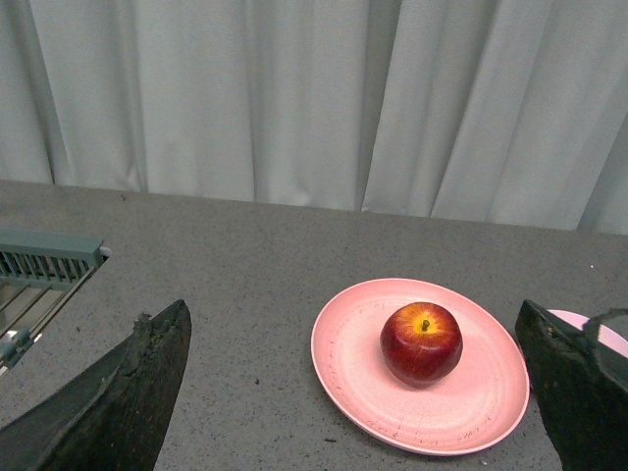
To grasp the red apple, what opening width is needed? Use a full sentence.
The width across the red apple works out to 3.2 inches.
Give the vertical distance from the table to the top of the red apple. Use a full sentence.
Measured up from the table, the highest point of the red apple is at 3.1 inches.
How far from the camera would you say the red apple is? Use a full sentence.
The estimated depth of the red apple from the camera is 14.7 inches.
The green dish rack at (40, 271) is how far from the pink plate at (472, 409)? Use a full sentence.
Between the pink plate at (472, 409) and the green dish rack at (40, 271), the distance is 26.0 inches.
